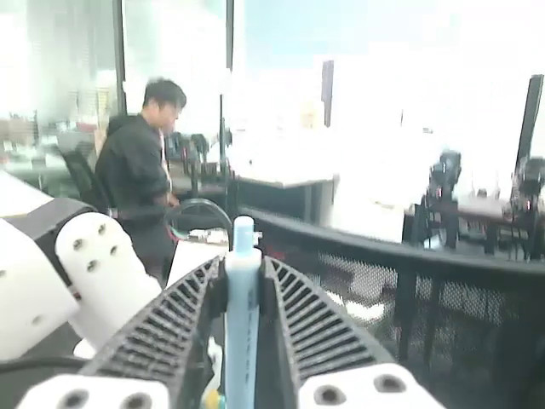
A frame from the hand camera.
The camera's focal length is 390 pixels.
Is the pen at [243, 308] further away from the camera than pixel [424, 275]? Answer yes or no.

No

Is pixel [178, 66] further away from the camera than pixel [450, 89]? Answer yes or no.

Yes

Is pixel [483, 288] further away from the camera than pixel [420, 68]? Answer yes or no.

No

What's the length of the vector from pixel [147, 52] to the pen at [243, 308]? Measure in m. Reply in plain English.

3.3 meters or so.

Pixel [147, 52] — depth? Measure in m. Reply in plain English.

Somewhere near 3.1 meters.

